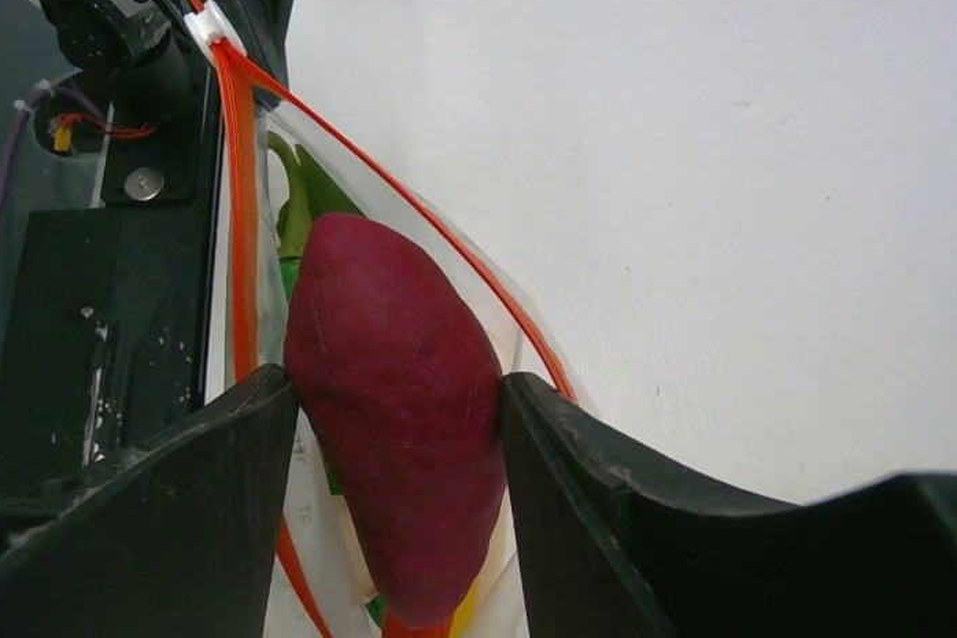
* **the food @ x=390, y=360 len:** 10.3 cm
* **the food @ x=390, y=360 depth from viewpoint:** 12.5 cm
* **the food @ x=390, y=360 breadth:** 4.5 cm
